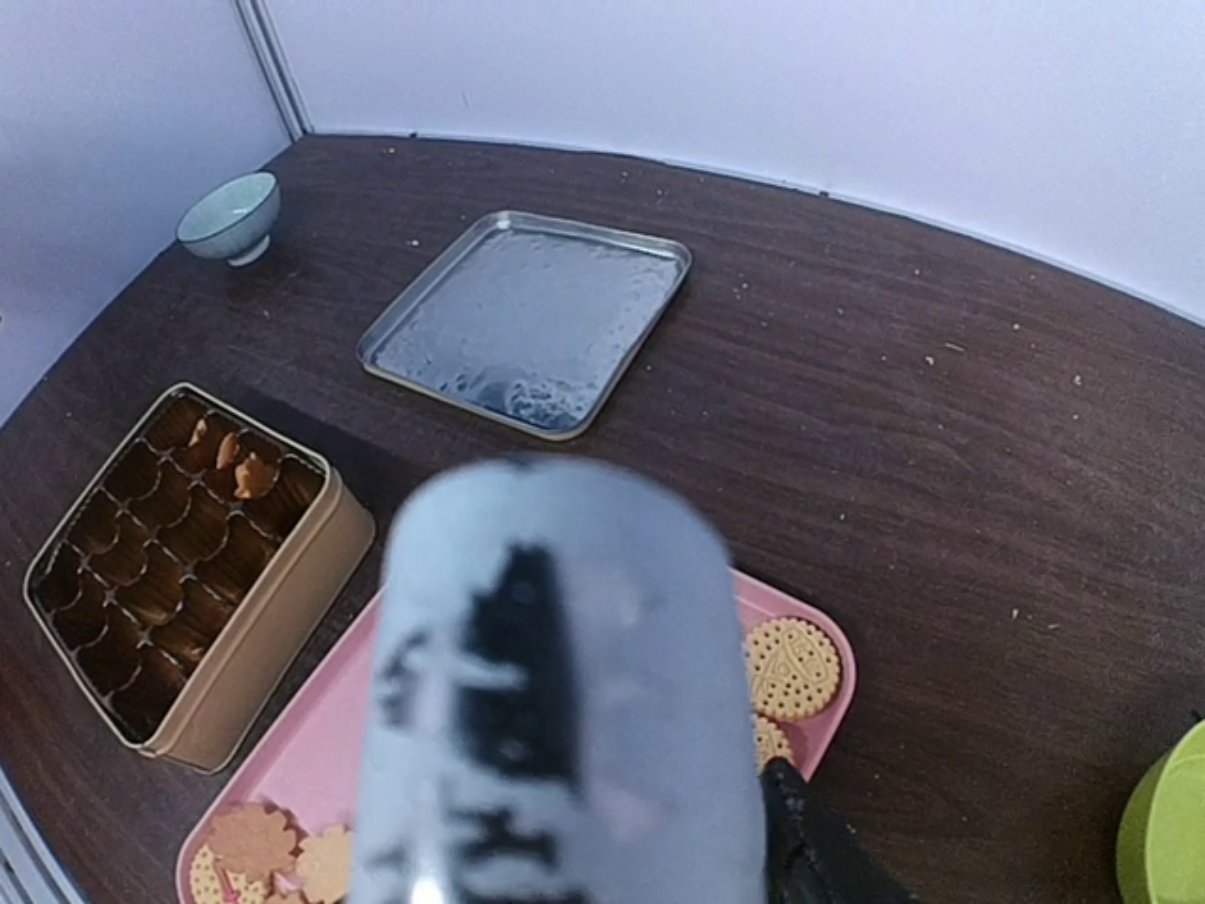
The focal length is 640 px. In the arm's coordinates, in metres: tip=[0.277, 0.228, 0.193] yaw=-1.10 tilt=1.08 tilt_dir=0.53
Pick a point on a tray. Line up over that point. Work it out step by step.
Tray: pixel (520, 328)
Spot straight below the gripper: (622, 790)
Gap right in the picture ≈ -0.083 m
Gap up in the picture ≈ 0.309 m
Picture right, in the arm's axes = (cos(yaw), sin(yaw)) = (cos(-1.10), sin(-1.10)) = (0.454, -0.891)
Picture up, in the arm's axes = (-sin(yaw), cos(yaw)) = (0.891, 0.454)
Move = gap right × picture right + gap up × picture up = -0.083 × (0.454, -0.891) + 0.309 × (0.891, 0.454) = (0.238, 0.214) m
Goal = tip + move = (0.277, 0.228) + (0.238, 0.214) = (0.515, 0.442) m
Length of the move = √(0.238² + 0.214²) = 0.320 m
Lined up before the move (within 0.02 m)? 0.320 ≥ 0.02, so no
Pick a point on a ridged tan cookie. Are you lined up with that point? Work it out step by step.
Ridged tan cookie: pixel (793, 663)
Spot straight below the gripper: (622, 790)
Gap right in the picture ≈ 0.057 m
Gap up in the picture ≈ 0.073 m
Picture right, in the arm's axes = (cos(yaw), sin(yaw)) = (cos(-1.10), sin(-1.10)) = (0.454, -0.891)
Picture up, in the arm's axes = (-sin(yaw), cos(yaw)) = (0.891, 0.454)
Move = gap right × picture right + gap up × picture up = 0.057 × (0.454, -0.891) + 0.073 × (0.891, 0.454) = (0.091, -0.018) m
Goal = tip + move = (0.277, 0.228) + (0.091, -0.018) = (0.368, 0.210) m
Length of the move = √(0.091² + (-0.018)²) = 0.093 m
Lined up (within 0.02 m)? 0.093 ≥ 0.02, so no
